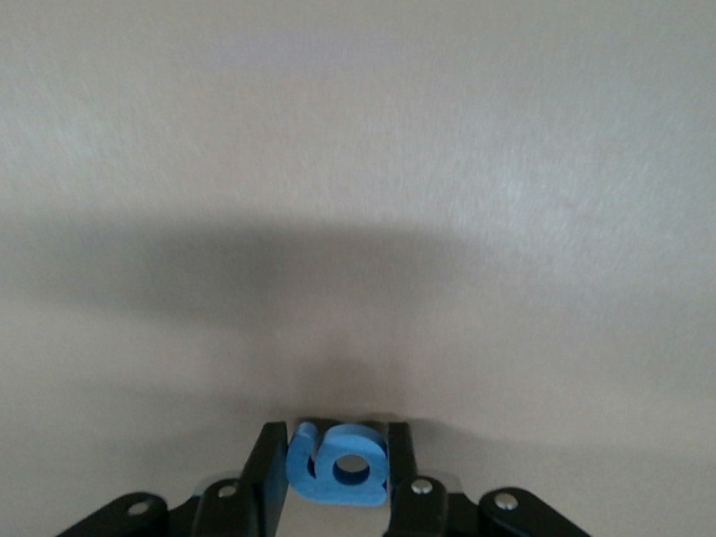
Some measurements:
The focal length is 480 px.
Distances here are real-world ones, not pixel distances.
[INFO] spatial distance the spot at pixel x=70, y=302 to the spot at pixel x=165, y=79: 3 inches
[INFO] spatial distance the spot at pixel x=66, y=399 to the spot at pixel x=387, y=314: 4 inches
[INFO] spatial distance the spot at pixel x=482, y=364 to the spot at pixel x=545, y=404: 1 inch
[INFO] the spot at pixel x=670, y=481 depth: 6 inches
